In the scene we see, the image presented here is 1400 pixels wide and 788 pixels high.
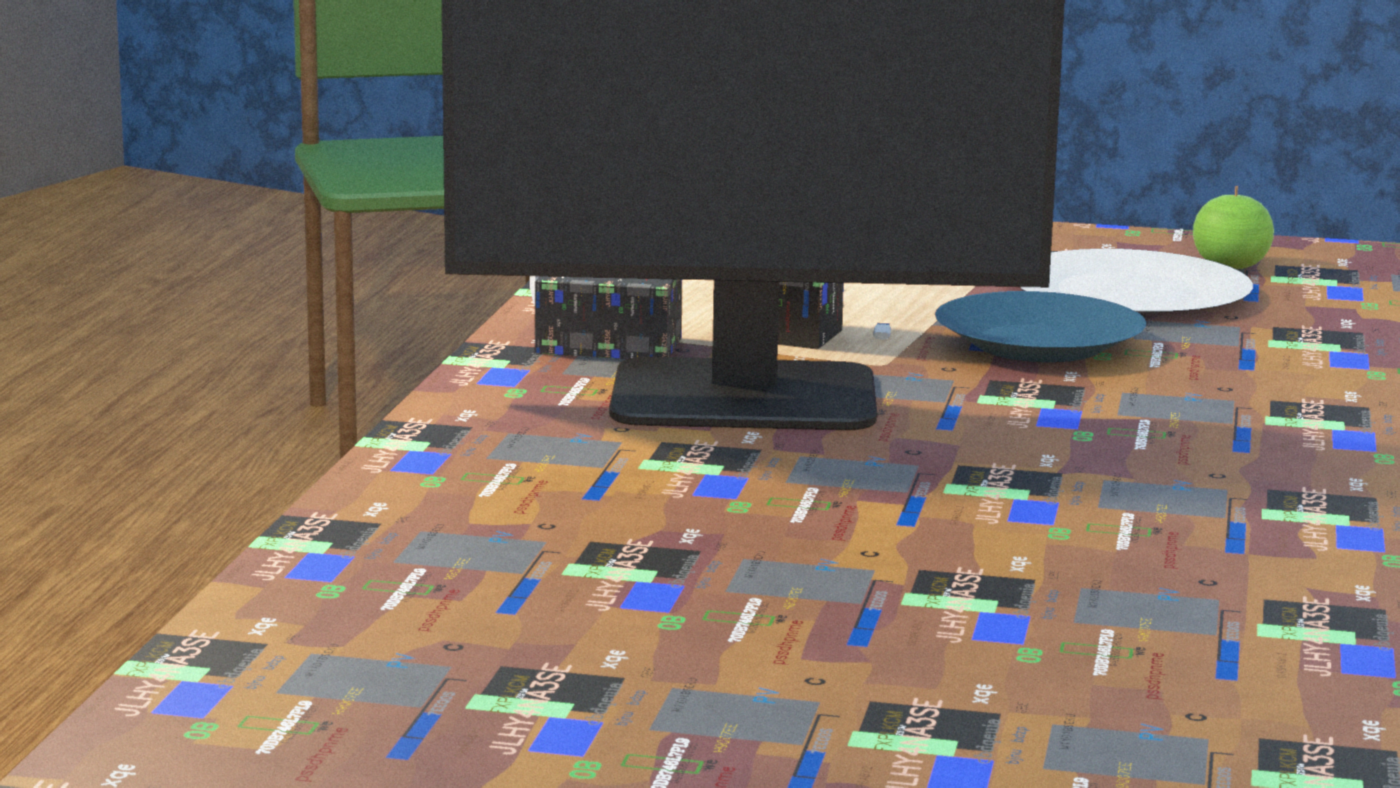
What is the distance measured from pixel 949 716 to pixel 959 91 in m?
0.702

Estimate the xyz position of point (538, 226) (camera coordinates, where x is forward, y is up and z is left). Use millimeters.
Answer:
(2288, 138, 133)

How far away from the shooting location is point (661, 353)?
2427 mm

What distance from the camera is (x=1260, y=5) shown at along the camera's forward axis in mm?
5081

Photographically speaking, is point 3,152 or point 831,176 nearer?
point 831,176

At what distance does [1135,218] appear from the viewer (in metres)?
5.310

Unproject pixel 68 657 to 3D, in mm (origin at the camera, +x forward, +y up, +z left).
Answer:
(3695, -351, 842)

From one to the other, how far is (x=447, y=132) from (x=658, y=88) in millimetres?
177

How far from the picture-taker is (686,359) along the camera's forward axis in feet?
7.880

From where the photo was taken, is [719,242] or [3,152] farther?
[3,152]

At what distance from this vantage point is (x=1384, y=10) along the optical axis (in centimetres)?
496.8

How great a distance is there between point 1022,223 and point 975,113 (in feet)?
0.328

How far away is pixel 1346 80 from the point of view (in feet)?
16.519

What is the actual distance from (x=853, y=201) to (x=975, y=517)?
342 mm

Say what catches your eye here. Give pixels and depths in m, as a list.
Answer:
- box (607,316): 2.425 m
- monitor (751,167): 2.268 m

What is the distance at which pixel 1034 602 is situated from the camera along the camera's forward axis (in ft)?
6.195

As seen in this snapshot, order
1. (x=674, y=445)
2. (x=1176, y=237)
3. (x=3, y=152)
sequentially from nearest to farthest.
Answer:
(x=674, y=445), (x=1176, y=237), (x=3, y=152)

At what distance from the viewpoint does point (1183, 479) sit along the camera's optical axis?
2143 mm
